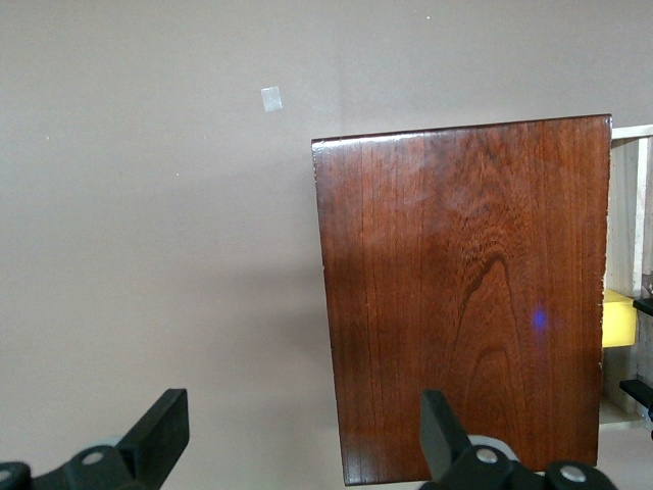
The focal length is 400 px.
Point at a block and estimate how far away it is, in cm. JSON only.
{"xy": [616, 319], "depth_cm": 40.6}
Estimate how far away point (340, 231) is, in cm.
35.1
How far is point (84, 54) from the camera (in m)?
0.52
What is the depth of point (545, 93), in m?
0.53
